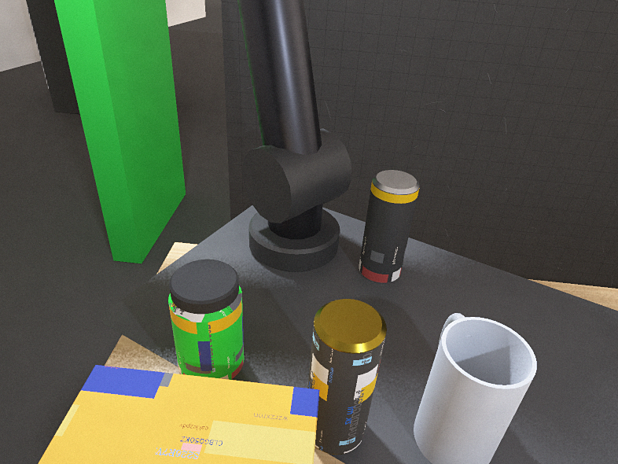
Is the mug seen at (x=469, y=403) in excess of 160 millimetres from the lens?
yes
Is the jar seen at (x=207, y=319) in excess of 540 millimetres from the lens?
no
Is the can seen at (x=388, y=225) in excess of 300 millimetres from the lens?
yes
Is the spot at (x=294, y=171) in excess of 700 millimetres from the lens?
no
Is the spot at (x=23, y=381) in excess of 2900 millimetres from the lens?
no
